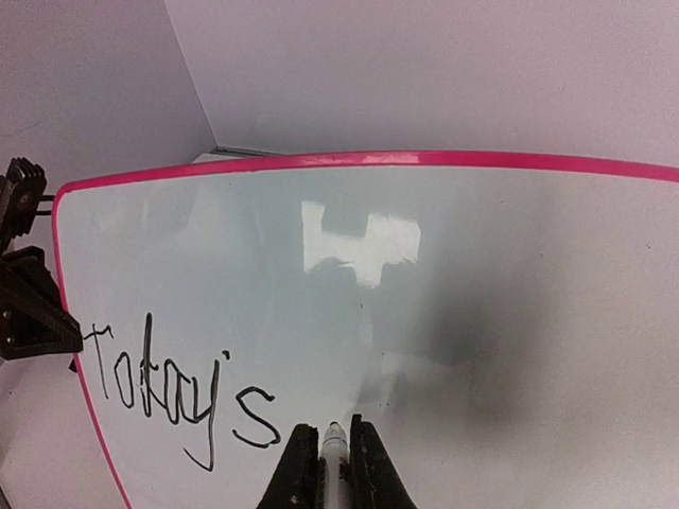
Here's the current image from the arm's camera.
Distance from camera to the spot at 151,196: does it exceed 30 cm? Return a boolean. false
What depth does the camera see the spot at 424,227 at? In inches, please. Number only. 5.1
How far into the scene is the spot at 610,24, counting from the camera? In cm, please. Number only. 26.3
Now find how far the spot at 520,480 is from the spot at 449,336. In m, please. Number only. 0.086
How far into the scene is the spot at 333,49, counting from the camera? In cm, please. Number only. 48.1
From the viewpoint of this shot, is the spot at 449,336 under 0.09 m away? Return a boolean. false
